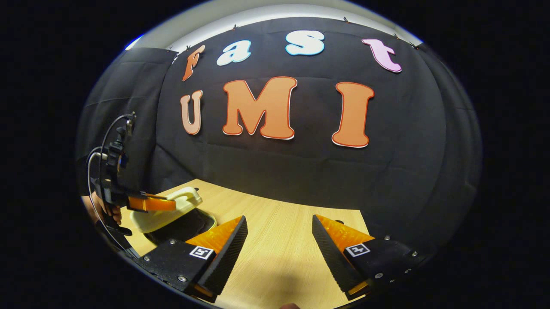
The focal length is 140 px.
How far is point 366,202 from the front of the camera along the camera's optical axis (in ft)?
1.871

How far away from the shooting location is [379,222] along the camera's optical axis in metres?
0.570

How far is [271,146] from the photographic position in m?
0.618

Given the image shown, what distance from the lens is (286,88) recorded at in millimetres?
506

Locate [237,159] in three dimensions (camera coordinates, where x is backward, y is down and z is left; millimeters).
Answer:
(-704, 8, 207)

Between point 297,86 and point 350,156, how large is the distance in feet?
1.305

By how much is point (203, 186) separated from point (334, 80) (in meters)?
1.005

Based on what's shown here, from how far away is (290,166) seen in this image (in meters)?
0.626

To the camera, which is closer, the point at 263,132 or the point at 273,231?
the point at 273,231

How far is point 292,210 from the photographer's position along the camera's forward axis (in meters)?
0.654

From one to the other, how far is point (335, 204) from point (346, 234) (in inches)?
24.42

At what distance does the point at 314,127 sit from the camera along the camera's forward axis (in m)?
0.533

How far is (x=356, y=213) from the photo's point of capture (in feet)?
1.923

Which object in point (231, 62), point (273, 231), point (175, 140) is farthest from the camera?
point (175, 140)

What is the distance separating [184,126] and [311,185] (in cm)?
89.2

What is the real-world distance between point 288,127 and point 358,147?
0.315 meters

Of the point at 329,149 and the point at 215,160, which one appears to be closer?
the point at 329,149

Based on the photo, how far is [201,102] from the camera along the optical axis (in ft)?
2.160

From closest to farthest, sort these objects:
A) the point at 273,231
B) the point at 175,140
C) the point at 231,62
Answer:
1. the point at 273,231
2. the point at 231,62
3. the point at 175,140

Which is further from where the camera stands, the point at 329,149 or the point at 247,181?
the point at 247,181

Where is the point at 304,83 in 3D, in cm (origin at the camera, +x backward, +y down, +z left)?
(-48.2, -34.9, -11.0)

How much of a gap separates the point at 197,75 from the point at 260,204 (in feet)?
3.265

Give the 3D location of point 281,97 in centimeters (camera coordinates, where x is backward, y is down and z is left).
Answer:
(-52.6, -28.9, -1.7)
